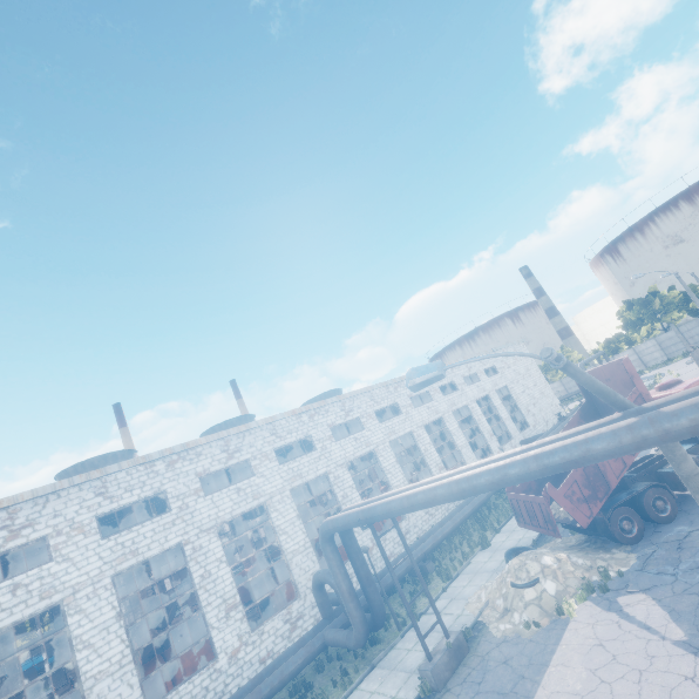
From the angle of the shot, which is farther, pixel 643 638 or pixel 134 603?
pixel 134 603

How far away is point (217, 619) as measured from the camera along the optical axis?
16.8 meters

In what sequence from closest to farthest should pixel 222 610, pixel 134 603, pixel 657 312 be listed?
pixel 222 610, pixel 134 603, pixel 657 312

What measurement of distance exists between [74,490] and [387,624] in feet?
47.7

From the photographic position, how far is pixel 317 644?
1453 centimetres

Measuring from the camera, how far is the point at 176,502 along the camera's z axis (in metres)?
18.1

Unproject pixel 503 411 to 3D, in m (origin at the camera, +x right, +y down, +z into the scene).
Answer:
(16.32, 6.73, 39.25)

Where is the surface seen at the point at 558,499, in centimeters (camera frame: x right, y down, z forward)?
(744, 538, 1308)

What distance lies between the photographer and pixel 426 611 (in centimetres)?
1546

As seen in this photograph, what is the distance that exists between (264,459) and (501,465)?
53.0 feet

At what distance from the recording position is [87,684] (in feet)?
44.8

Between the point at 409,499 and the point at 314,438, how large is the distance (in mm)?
14530

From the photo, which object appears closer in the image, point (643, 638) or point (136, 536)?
point (643, 638)

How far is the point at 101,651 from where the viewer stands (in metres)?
14.3

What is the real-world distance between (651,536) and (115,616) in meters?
20.6

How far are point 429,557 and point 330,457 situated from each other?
8.19 meters

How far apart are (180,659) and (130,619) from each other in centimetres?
3506

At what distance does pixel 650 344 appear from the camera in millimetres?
54466

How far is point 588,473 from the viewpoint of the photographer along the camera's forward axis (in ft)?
44.1

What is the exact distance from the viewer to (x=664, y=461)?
1453 cm

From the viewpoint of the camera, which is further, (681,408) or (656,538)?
(656,538)

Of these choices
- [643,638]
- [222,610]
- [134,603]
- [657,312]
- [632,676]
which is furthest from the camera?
[657,312]

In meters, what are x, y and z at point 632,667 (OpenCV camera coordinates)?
(6.50, 7.35, 8.34)
